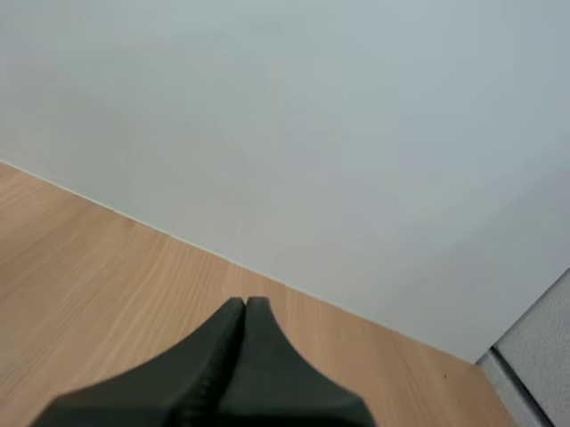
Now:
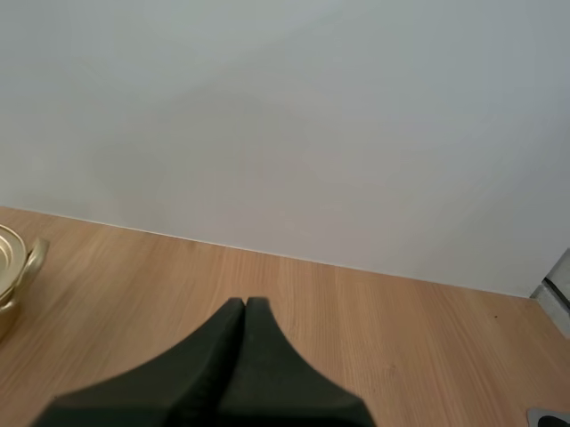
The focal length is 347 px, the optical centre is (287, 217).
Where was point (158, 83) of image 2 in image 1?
[151, 17]
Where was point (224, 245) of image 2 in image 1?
[168, 233]
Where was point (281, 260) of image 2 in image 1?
[230, 265]
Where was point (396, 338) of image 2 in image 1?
[347, 377]
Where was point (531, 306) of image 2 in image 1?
[476, 372]
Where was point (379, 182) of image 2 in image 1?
[360, 201]
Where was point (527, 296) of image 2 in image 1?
[473, 362]
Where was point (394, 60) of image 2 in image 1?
[408, 73]
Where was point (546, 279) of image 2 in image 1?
[492, 348]
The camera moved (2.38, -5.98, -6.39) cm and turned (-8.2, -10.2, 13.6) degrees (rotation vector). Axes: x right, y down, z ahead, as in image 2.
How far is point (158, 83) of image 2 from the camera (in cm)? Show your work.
Same point in image 1: (151, 17)
Lens distortion: small
Without the rotation = (151, 17) rotated by (8.2, 10.2, -13.6) degrees = (160, -6)
Shift in y = -6 - 83 = -89 px
Pixels from centre = -6 - 217 = -223 px
Depth = (focal length * move down - pixels from centre * move ahead) / shift = (347 * (-5.98) - (-223) * (-6.39)) / (-89) = (-2075.06 - 1424.97) / (-89) = -3500.03 / (-89) = 39.3 cm
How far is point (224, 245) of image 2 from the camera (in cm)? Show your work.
Same point in image 1: (168, 233)
Lens distortion: small
Without the rotation = (168, 233) rotated by (8.2, 10.2, -13.6) degrees = (234, 203)
Shift in y = 203 - 245 = -42 px
Pixels from centre = 203 - 217 = -14 px
Depth = (focal length * move down - pixels from centre * move ahead) / shift = (347 * (-5.98) - (-14) * (-6.39)) / (-42) = (-2075.06 - 89.46) / (-42) = -2164.52 / (-42) = 51.5 cm
